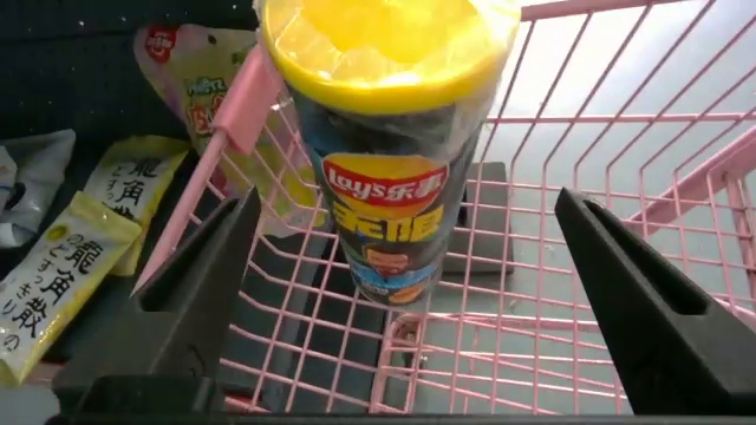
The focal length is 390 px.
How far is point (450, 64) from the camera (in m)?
0.094
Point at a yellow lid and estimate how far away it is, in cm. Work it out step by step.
Pixel: (379, 57)
Opposite edges: (272, 57), (506, 57)
Apparent size = 506 − 272 = 234 px
Physical size ≈ 5.9 cm
Distance = focal length × physical size / apparent size = 390 × 5.9 / 234 = 9.8 cm
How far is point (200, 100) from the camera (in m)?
0.341
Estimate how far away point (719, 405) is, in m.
0.063
